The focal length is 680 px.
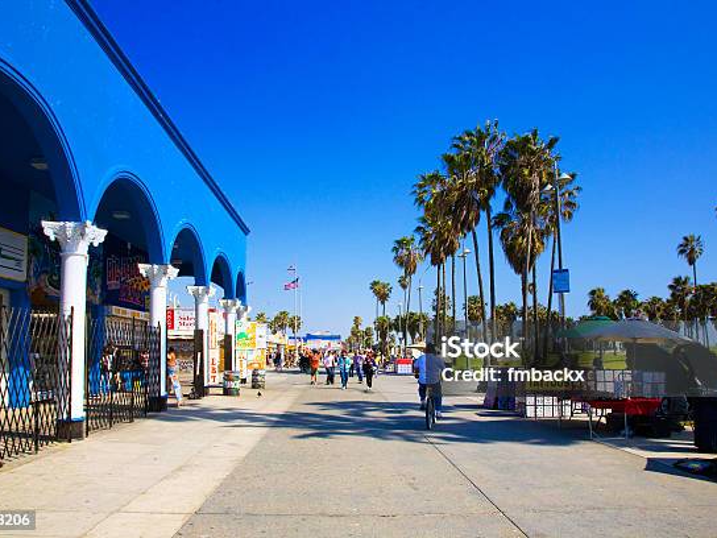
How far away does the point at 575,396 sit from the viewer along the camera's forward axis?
1433cm

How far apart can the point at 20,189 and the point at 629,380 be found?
15.6m

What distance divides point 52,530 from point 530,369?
13.0 m

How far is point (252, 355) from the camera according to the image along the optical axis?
1187 inches

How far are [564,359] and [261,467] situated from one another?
9.88 m

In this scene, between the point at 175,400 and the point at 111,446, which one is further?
the point at 175,400

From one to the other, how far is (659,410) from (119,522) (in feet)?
34.0

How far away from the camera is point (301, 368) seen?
54.7 meters

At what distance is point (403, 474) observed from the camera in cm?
948

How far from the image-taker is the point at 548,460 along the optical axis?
10.6 meters

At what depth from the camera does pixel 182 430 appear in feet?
46.7

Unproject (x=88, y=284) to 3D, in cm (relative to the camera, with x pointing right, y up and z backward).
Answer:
(-898, -51, -2245)

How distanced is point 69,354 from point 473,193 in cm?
2397

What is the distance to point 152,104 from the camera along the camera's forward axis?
16882 millimetres

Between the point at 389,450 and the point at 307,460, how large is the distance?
177cm

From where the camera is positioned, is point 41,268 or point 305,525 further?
point 41,268

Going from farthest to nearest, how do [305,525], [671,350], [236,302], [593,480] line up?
1. [236,302]
2. [671,350]
3. [593,480]
4. [305,525]

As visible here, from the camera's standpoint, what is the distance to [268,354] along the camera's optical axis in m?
75.6

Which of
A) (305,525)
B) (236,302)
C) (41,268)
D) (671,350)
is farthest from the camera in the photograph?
(236,302)

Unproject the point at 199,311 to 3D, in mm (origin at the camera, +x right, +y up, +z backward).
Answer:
(-5591, -1508, -23754)

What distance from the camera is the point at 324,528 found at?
655cm

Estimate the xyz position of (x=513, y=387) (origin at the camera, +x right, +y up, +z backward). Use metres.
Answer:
(4.13, -3.15, -18.06)
